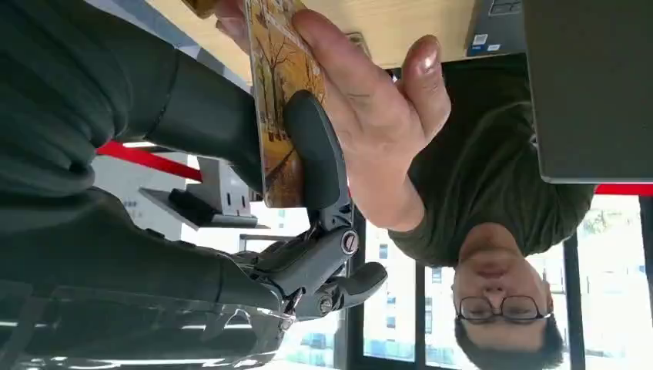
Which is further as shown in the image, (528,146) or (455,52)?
(528,146)

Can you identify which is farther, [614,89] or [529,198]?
[529,198]

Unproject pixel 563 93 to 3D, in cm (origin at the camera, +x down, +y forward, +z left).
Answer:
(-5.7, 19.9, -14.2)

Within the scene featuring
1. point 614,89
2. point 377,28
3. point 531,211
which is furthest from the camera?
point 531,211

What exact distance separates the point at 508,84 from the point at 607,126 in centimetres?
72.6

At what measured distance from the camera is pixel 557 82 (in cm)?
20.1

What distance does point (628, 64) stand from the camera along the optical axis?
0.640 ft

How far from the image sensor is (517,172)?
31.17 inches

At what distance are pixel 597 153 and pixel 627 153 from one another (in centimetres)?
1.4

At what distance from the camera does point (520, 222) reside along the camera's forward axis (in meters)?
0.769

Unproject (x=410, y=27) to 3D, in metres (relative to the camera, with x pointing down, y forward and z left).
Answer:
(-0.213, 0.440, -0.110)

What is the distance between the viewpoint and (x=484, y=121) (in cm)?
80.7

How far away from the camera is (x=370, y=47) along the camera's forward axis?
49.9cm

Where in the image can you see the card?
(279, 92)

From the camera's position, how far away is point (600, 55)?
200mm

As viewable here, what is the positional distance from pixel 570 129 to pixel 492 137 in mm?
686

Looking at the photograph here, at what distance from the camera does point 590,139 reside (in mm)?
188

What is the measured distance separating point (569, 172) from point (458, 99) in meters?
0.712
